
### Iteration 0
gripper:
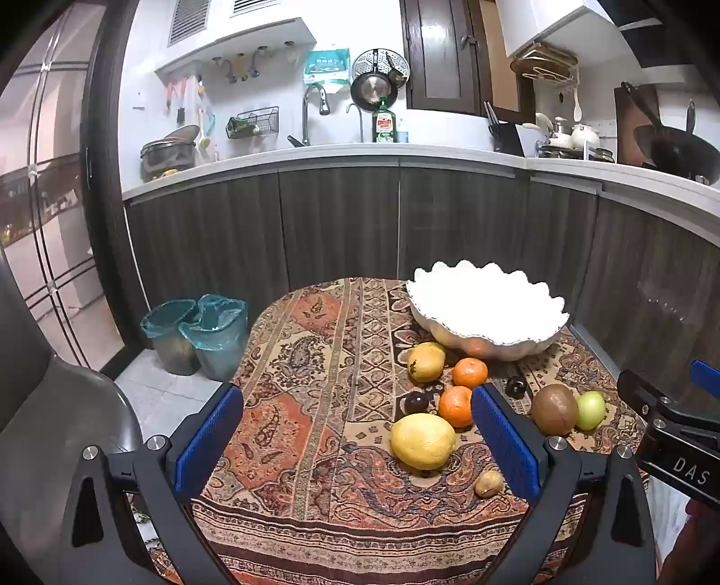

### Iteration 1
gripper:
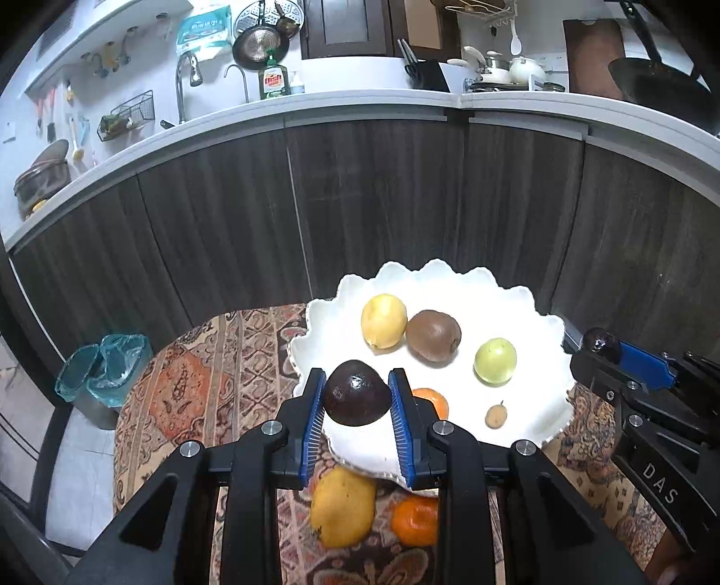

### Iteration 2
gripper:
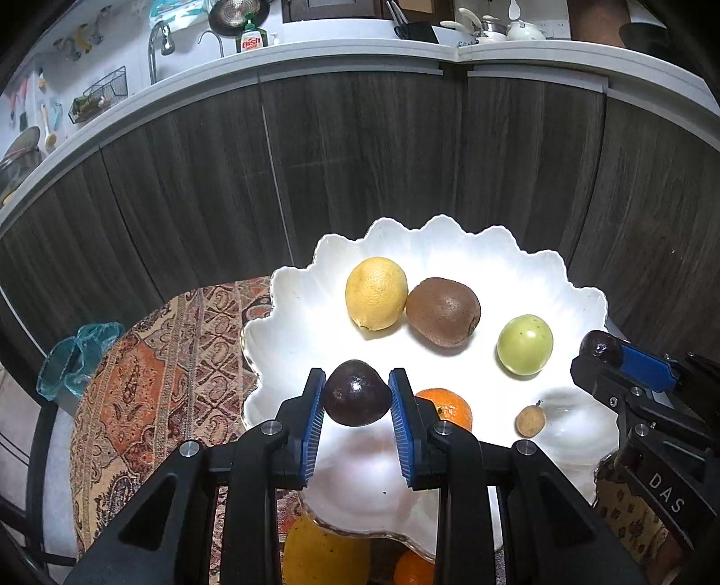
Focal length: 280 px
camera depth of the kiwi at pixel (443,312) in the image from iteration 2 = 20 cm
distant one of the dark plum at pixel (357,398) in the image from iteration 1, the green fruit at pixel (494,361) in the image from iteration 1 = The green fruit
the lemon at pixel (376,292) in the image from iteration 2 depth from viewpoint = 22 cm
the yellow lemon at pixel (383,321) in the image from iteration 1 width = 5 cm
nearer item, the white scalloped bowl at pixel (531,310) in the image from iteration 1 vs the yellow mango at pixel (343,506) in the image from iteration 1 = The yellow mango
